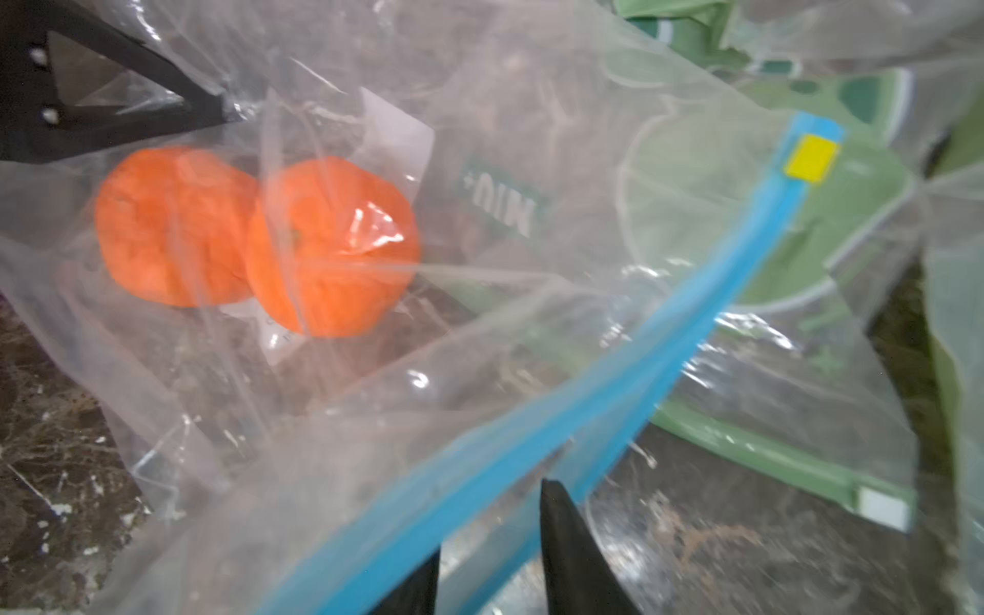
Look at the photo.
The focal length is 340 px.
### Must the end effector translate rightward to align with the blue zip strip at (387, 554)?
No.

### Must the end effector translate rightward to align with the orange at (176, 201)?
No.

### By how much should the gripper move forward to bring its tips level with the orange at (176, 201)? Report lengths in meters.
Roughly 0.084m.

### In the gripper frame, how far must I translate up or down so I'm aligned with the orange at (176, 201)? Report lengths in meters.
0.060m up.

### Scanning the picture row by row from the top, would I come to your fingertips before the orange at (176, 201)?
No.

